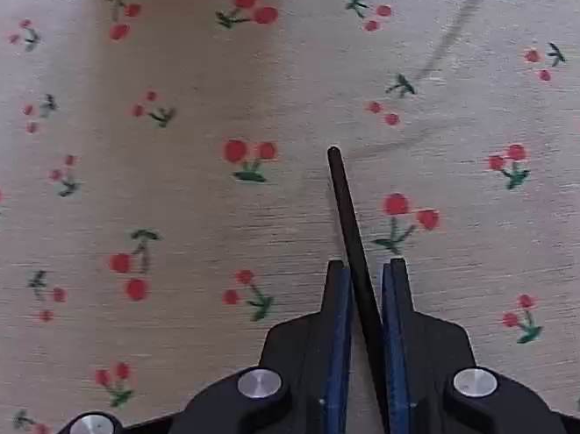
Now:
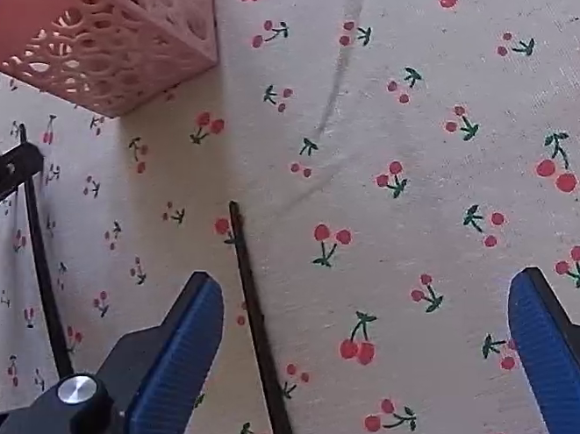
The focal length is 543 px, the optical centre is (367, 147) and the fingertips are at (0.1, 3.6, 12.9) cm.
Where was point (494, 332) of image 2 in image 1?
out of view
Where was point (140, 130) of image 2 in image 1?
out of view
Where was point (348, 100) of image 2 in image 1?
[469, 51]
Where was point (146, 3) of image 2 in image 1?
out of view
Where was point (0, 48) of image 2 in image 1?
out of view
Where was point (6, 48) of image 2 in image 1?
out of view
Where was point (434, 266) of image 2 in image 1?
[539, 288]
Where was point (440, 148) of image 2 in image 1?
[576, 148]
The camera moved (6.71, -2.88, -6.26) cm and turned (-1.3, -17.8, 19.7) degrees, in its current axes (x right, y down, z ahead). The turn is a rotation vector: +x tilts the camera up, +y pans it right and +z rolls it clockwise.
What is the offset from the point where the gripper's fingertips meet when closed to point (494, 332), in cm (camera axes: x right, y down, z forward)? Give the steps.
Match in image 1: out of view, so can't triangulate
Estimated depth: about 15.7 cm
Right of the camera: about 3.9 cm
Down from the camera: about 5.7 cm
From the fingertips = (right, down, depth) - fingertips = (3.9, 5.7, 15.7) - (0.1, 3.6, 12.9) = (3.8, 2.1, 2.8) cm
Would the fingertips close on that exact spot? no
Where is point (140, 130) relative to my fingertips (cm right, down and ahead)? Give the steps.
Match in image 1: out of view, so can't triangulate
Estimated depth: about 23.6 cm
Right of the camera: about -10.5 cm
Down from the camera: about -0.8 cm
From the fingertips = (right, down, depth) - fingertips = (-10.5, -0.8, 23.6) - (0.1, 3.6, 12.9) = (-10.6, -4.4, 10.7) cm
Would the fingertips close on that exact spot? no
